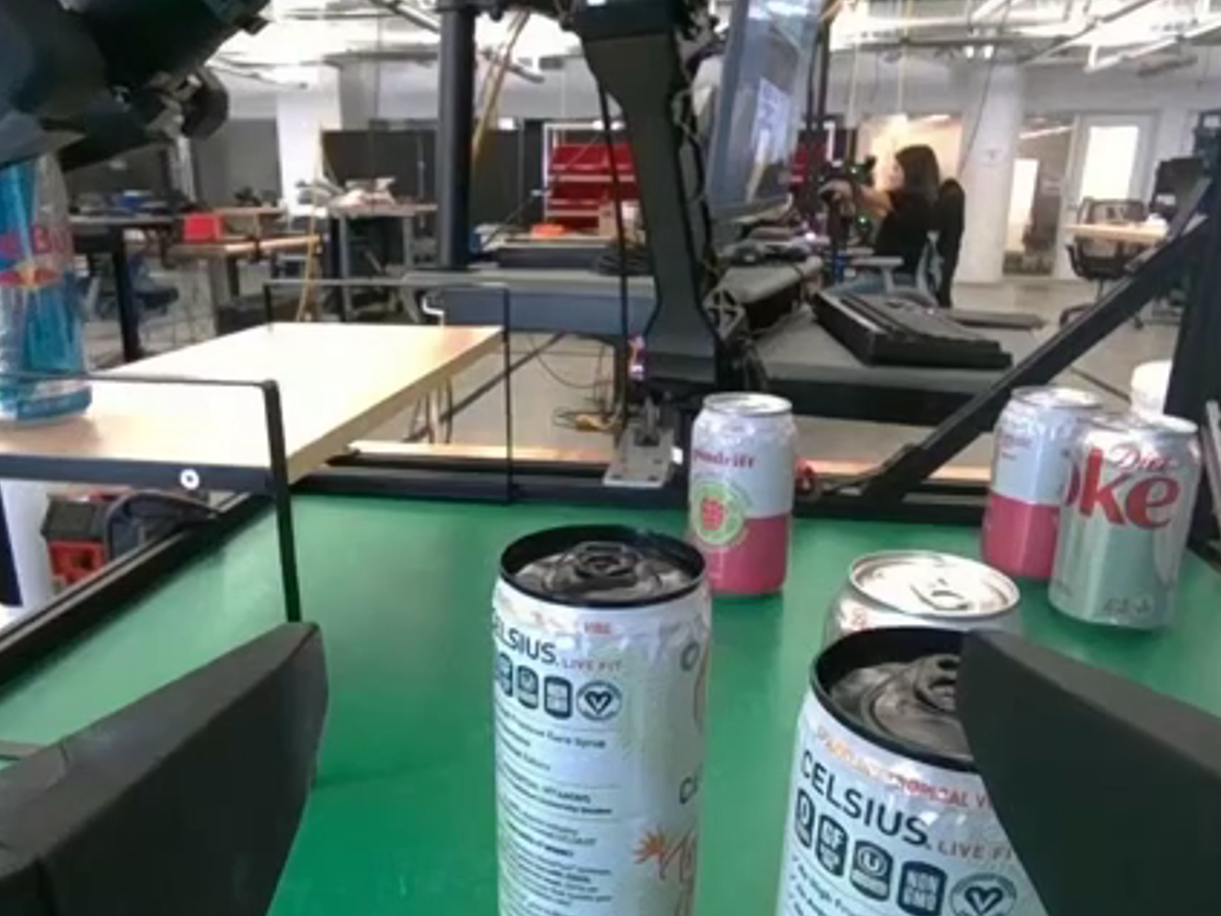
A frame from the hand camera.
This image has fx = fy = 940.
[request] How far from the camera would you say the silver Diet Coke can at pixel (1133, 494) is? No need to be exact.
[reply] 21 inches
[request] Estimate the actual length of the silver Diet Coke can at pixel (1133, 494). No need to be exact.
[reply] 5 inches
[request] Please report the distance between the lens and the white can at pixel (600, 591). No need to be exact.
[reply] 9 inches
